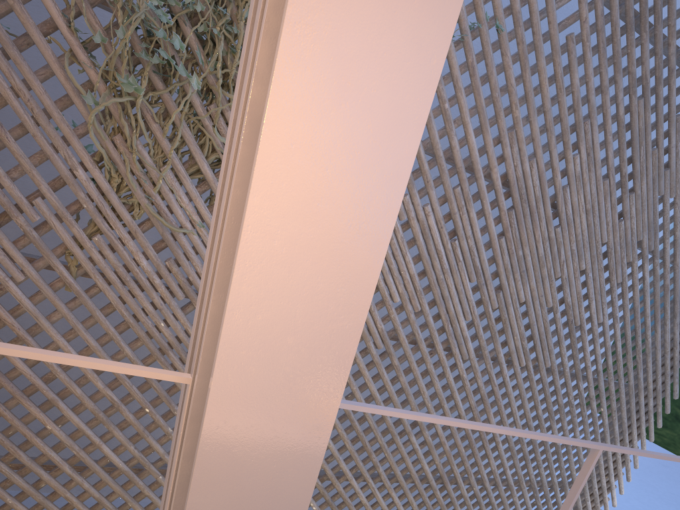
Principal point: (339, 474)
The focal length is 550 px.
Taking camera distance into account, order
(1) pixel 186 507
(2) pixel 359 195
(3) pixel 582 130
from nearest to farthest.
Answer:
(2) pixel 359 195 < (1) pixel 186 507 < (3) pixel 582 130

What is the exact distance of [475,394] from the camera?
3.02 m

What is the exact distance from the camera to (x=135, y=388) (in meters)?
2.11

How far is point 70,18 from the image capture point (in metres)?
1.51

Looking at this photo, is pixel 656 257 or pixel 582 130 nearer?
pixel 582 130

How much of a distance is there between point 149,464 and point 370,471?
1.18 metres

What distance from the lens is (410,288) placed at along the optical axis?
2.44 meters

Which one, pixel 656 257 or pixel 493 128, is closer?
pixel 656 257

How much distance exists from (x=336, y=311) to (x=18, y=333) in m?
1.69

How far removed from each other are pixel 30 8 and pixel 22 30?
10cm

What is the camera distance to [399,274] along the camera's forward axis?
238cm

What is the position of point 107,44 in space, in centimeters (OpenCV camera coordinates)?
(-67, -124, 158)

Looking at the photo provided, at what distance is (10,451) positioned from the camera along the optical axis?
202 cm

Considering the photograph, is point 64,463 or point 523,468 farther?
point 523,468

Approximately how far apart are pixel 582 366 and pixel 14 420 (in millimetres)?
4362

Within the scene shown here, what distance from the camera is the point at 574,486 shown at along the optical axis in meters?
1.01

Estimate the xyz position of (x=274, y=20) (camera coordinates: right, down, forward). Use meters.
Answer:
(-0.06, -0.42, 0.50)

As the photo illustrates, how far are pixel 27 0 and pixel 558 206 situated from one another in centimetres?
219

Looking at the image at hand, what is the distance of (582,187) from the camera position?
259cm

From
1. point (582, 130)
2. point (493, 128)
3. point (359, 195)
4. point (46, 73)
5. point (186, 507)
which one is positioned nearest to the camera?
point (359, 195)

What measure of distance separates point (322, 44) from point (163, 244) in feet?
5.54

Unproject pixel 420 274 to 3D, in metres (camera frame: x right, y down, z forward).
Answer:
(0.37, -0.92, 2.50)

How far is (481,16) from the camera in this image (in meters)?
2.01
